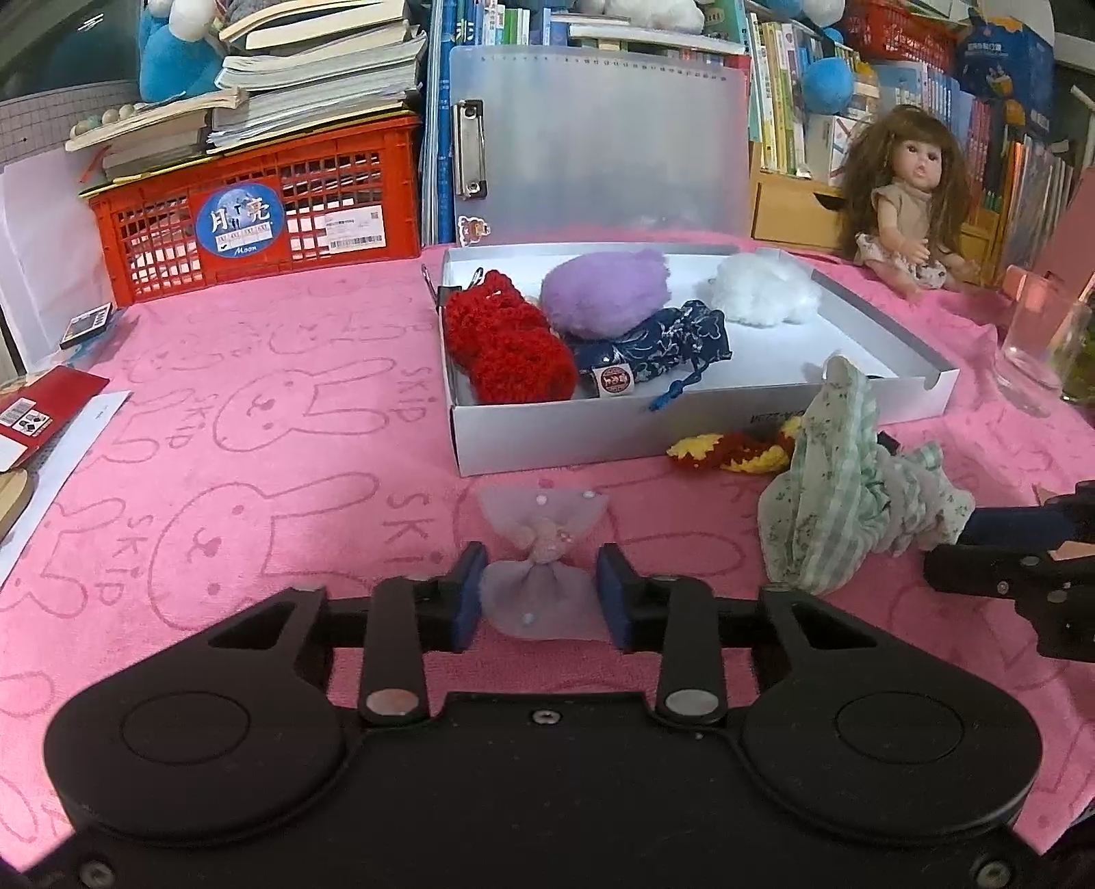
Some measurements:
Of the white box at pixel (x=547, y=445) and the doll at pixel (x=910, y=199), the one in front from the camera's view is the white box.
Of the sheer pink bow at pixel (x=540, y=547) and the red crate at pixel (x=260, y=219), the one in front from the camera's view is the sheer pink bow.
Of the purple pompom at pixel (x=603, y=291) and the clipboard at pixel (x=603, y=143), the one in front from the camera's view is the purple pompom.
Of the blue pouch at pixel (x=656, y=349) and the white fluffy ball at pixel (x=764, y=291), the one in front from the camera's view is the blue pouch.
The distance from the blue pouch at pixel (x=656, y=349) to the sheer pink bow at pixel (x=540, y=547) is 12.7 centimeters.
